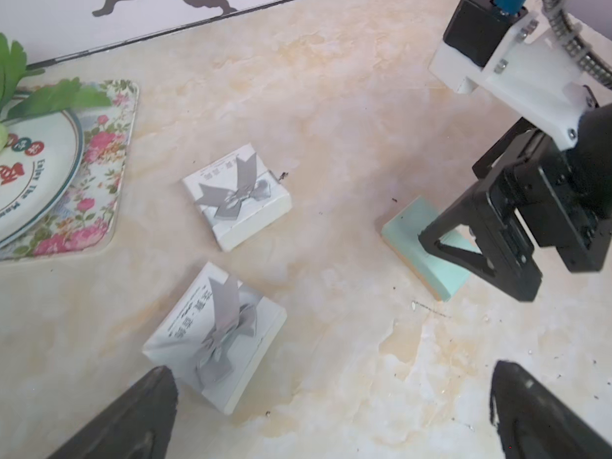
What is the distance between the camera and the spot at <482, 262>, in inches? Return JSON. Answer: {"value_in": 8.2}
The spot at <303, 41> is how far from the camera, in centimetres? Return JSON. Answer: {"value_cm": 46.5}
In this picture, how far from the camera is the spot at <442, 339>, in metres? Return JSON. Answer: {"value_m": 0.284}
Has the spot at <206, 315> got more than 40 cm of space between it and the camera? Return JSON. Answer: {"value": false}
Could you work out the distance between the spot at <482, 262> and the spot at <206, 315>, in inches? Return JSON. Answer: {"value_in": 7.7}
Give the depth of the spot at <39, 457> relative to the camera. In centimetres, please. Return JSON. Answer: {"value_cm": 25.8}
